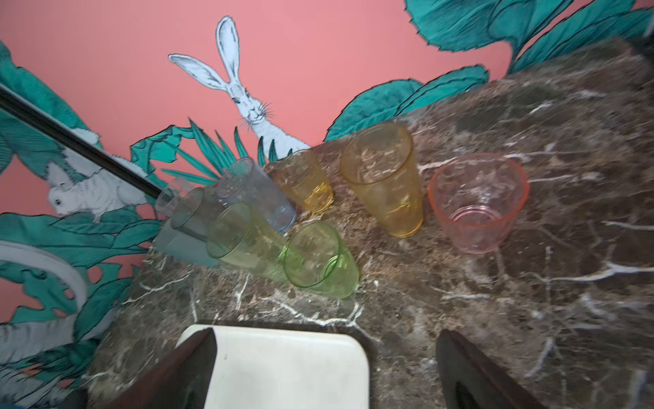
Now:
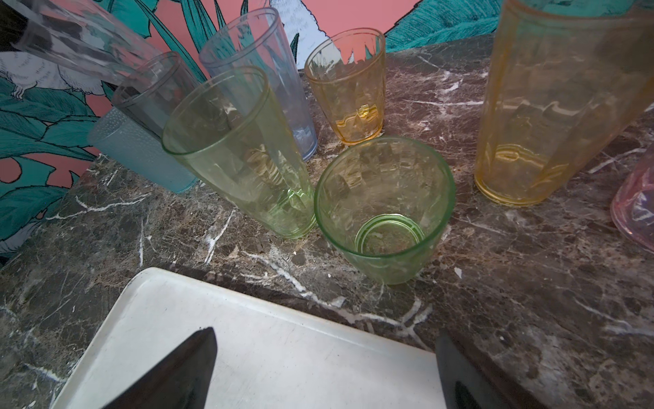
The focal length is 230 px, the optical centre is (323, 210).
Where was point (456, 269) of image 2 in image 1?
[375, 281]
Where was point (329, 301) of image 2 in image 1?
[311, 316]
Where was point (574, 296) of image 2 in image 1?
[429, 283]
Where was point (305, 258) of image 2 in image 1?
[295, 293]
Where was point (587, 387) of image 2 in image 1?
[433, 330]
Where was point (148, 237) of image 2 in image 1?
[197, 301]
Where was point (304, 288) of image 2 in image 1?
[296, 312]
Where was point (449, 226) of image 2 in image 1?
[370, 256]
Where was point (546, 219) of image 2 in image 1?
[418, 241]
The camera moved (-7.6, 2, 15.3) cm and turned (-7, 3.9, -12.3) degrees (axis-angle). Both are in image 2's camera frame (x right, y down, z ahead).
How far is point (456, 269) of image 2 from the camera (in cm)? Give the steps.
Match in image 1: (375, 281)
Lens distortion: small
Without the rotation = (375, 281) rotated by (7, -3.9, 12.3) degrees = (345, 258)
Disparity in x = 345 - 456 = -111 px
Pixels from centre = 345 - 323 = 22 px
Depth = (focal length * move right - pixels from centre * move ahead) / disparity = (230 * (-7.6) - 22 * 15.3) / (-111) = (-1748 - 336.6) / (-111) = -2084.6 / (-111) = 18.8 cm
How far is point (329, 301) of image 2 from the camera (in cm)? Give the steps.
Match in image 1: (311, 316)
Lens distortion: small, but non-square pixels can throw off triangulation
Depth by eye: about 20.9 cm
